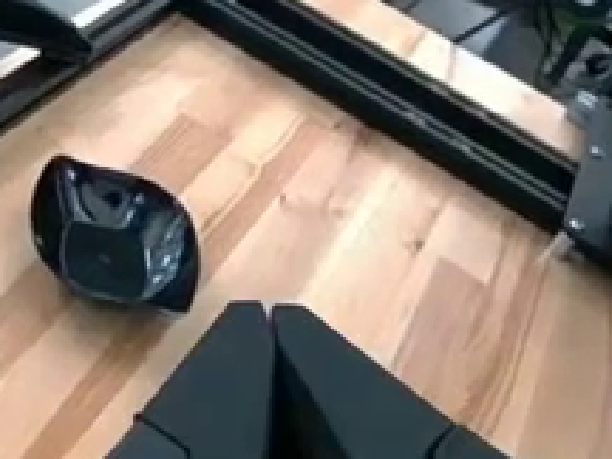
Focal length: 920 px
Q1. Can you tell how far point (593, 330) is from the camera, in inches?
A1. 23.1 inches.

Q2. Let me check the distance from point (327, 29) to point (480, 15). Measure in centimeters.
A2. 216.1 centimeters.

